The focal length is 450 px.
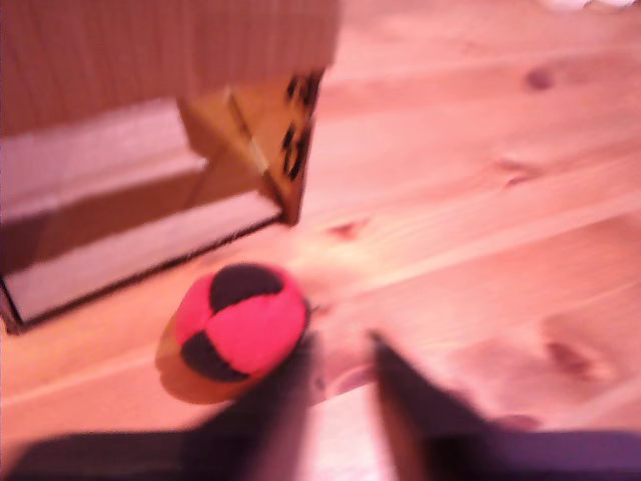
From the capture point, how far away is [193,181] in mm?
238

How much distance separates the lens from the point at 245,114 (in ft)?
0.811

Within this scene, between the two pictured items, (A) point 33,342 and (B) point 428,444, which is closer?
(B) point 428,444

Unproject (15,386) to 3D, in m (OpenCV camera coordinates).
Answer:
(-0.126, 0.060, 0.188)

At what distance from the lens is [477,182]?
0.312 metres

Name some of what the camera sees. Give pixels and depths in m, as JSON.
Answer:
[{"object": "footbag", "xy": [239, 320], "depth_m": 0.165}]

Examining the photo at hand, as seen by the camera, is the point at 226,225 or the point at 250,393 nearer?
the point at 250,393

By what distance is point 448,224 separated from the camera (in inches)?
11.14

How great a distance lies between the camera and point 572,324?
24.8cm

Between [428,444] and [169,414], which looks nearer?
[428,444]

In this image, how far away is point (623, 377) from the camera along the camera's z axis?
9.14 inches

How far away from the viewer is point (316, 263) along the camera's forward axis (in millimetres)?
249

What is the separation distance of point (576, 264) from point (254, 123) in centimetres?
20.9

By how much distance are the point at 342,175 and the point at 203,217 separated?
3.95 inches

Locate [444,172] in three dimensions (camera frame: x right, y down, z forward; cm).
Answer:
(8.6, -4.7, 31.4)

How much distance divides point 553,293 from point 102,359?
0.237 meters

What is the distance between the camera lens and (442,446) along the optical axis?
70 millimetres

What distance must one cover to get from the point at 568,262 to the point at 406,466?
231 mm
